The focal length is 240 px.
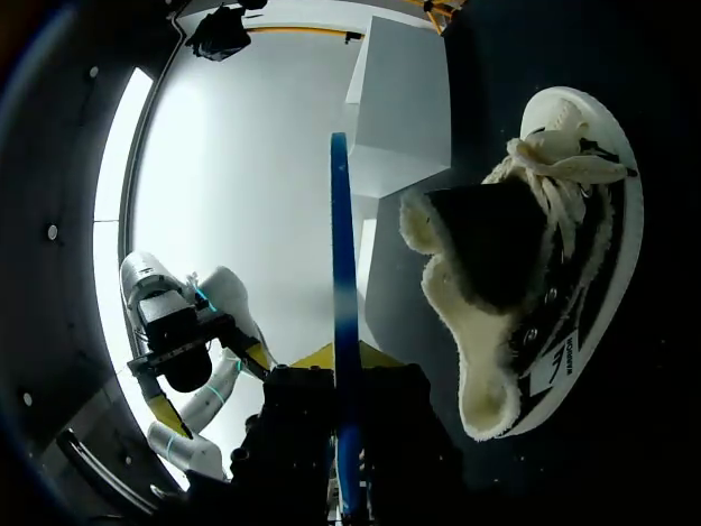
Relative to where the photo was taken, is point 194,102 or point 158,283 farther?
point 194,102

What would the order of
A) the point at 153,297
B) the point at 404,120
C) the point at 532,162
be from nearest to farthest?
the point at 532,162 < the point at 153,297 < the point at 404,120

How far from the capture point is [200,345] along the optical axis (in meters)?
0.207

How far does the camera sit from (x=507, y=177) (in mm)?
96

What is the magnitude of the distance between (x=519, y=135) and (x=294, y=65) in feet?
5.862

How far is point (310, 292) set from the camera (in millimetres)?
1554

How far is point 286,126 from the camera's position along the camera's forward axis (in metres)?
1.339

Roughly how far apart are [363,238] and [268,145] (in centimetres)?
88.4

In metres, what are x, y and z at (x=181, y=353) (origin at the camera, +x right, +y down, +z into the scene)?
(-0.176, 0.095, 0.187)

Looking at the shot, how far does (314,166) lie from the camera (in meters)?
1.419

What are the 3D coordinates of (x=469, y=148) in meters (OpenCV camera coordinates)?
(0.151, -0.144, 0.247)

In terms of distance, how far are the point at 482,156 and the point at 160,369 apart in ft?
1.376

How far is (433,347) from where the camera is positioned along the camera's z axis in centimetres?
30.2

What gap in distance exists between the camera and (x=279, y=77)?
1250 millimetres

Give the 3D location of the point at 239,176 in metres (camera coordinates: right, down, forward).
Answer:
(-0.730, -0.566, 1.363)

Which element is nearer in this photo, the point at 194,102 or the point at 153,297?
the point at 153,297

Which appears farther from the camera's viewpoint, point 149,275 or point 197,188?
point 197,188

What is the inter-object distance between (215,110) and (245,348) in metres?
1.798

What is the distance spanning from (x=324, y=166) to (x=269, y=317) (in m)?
1.077

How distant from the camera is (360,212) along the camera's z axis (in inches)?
60.32

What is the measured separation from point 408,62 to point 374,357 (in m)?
0.396

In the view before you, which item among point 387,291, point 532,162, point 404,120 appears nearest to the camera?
point 532,162

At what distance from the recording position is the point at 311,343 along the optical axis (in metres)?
1.614
